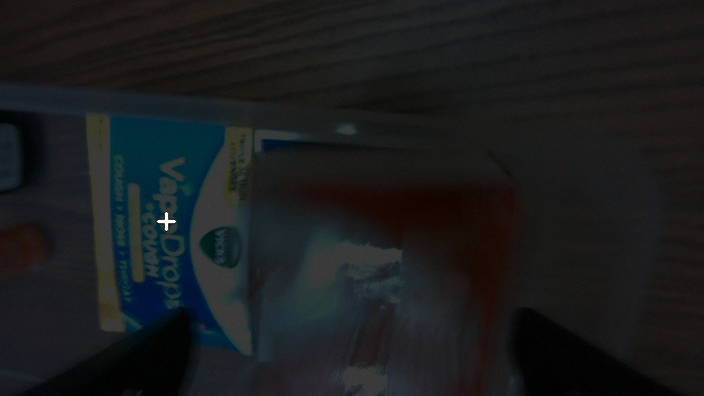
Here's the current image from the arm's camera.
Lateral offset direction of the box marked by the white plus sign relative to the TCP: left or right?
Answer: I'd say left.
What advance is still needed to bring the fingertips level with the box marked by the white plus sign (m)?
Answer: About 0.067 meters.
